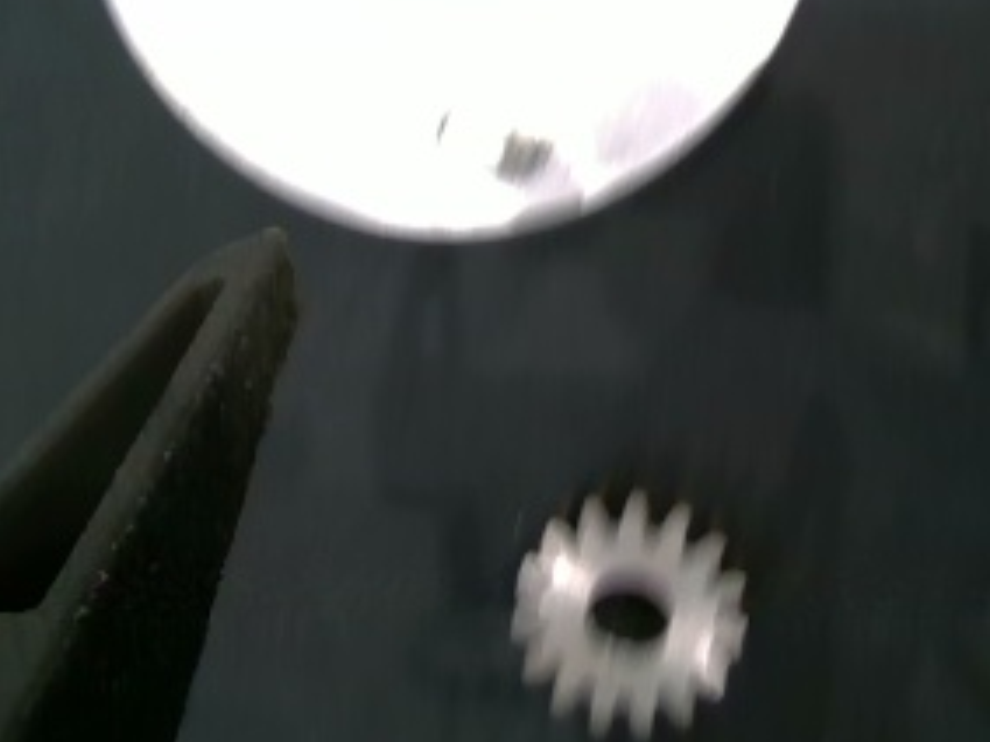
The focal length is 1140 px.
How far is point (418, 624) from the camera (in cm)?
23.2
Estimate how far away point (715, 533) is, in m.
0.22
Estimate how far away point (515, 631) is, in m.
0.23
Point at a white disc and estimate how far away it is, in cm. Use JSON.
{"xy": [446, 103], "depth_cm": 20.6}
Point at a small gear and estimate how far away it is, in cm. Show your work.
Location: (599, 561)
Opposite edges: (521, 606), (744, 624)
Apparent size = sqrt((744 - 521)^2 + (624 - 606)^2) = 224 px
Physical size ≈ 4.2 cm
Depth = focal length * physical size / apparent size = 1140 * 4.2 / 224 = 21.4 cm
